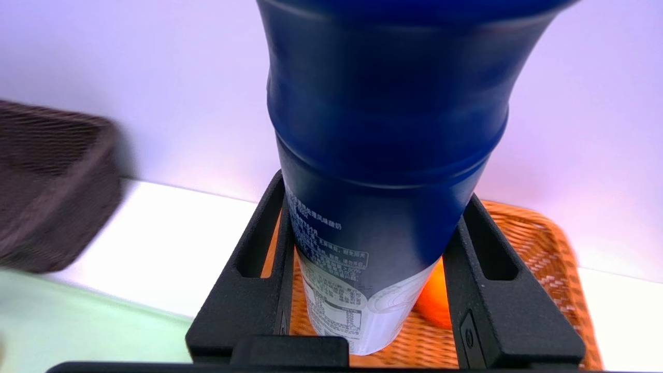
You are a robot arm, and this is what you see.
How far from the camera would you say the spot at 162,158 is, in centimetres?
43.6 centimetres

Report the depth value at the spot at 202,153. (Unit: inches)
16.0 inches

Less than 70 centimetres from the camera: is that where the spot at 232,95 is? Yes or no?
yes

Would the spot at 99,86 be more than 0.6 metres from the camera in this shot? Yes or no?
no

